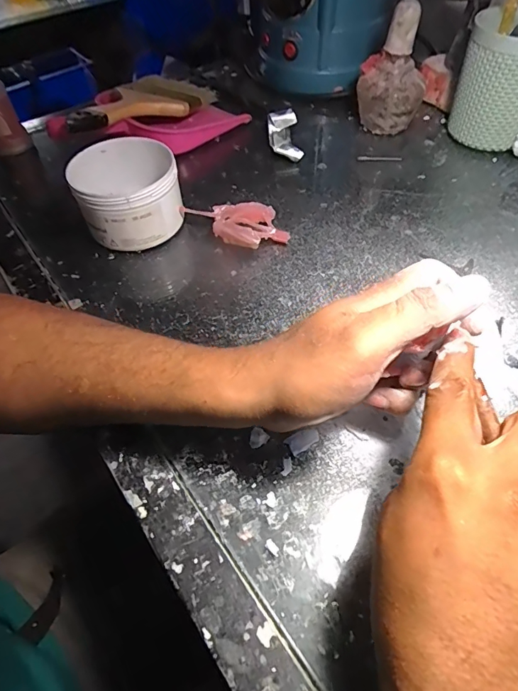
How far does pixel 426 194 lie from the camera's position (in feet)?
1.419

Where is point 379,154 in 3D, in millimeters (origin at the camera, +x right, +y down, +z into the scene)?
(135, -215, 483)

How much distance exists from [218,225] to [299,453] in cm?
21.9

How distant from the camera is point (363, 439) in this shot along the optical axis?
27.7 cm

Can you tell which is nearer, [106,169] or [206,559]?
[206,559]

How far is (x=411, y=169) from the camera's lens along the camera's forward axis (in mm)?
463

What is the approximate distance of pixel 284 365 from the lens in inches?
8.20

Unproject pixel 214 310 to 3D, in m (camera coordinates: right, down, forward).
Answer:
(-0.036, -0.028, 0.348)

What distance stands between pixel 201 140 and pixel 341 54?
0.208m

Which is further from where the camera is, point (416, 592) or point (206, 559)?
point (206, 559)

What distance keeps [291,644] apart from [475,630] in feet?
0.361

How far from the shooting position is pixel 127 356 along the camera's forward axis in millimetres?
234

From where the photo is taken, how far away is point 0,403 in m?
0.250

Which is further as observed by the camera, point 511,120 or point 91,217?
point 511,120

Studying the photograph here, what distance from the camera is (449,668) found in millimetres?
140

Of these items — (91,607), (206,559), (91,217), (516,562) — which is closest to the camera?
(516,562)

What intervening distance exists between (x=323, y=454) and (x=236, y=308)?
13.8 centimetres

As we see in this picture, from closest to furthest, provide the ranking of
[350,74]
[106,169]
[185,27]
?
1. [106,169]
2. [350,74]
3. [185,27]

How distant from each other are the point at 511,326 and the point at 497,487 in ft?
0.714

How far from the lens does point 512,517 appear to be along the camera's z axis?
0.474 feet

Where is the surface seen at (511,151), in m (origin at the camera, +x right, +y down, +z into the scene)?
(0.271, -0.208, 0.462)

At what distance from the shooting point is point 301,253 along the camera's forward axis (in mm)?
385
